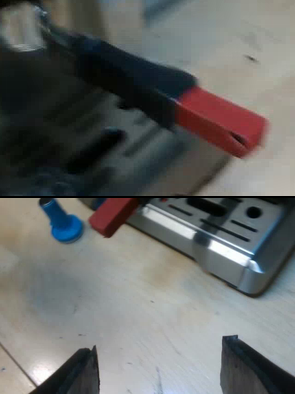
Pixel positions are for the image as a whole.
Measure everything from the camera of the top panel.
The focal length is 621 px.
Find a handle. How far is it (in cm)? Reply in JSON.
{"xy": [217, 121], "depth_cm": 31.2}
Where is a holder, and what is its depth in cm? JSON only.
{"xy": [119, 74], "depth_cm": 34.6}
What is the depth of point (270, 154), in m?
0.521
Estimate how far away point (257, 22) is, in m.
0.690
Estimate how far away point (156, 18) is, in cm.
69.5
